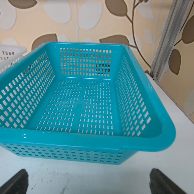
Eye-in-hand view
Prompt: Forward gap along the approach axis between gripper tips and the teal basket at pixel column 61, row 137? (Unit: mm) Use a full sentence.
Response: The approach depth from the fingertips to the teal basket at pixel column 61, row 137 is about 34 mm.

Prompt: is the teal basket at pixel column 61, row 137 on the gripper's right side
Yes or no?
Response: no

